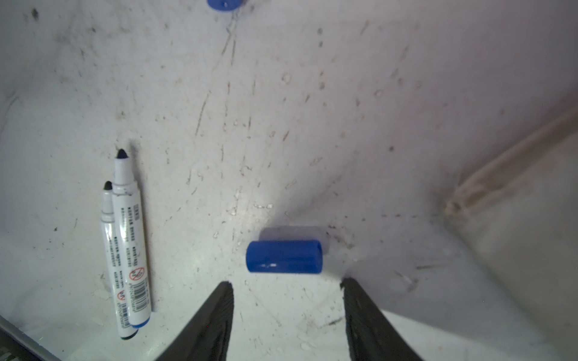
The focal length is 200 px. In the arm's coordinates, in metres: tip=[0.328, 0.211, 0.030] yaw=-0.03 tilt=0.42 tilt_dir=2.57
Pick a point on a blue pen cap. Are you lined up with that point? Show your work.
Blue pen cap: at (271, 256)
Going straight down, the gripper lands at: (291, 274)
Gap right in the picture ≈ -0.005 m
Gap up in the picture ≈ 0.017 m
Picture right, in the arm's axes = (cos(yaw), sin(yaw)) = (cos(-0.03), sin(-0.03)) = (1.000, -0.030)
Picture up, in the arm's axes = (-sin(yaw), cos(yaw)) = (0.030, 1.000)
Move = gap right · picture right + gap up · picture up = -0.005 · (1.000, -0.030) + 0.017 · (0.030, 1.000) = (-0.004, 0.017) m
New position = tip + move = (0.328, 0.211) + (-0.004, 0.017) = (0.324, 0.228) m
Length of the move = √((-0.004)² + 0.017²) = 0.017 m
Lined up (within 0.02 m)? 0.017 < 0.02, so yes
